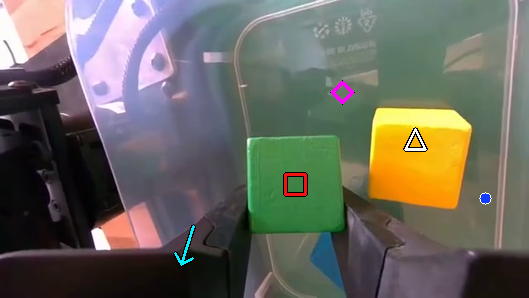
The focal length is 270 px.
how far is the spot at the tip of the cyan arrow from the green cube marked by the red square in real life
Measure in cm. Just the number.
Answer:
4.8
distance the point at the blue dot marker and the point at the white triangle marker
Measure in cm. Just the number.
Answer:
6.3
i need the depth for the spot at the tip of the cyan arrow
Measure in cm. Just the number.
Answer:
3.7
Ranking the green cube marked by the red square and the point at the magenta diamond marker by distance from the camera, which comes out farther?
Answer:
point at the magenta diamond marker
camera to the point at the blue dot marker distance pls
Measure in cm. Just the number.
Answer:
11.9
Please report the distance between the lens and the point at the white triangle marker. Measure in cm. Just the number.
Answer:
8.7
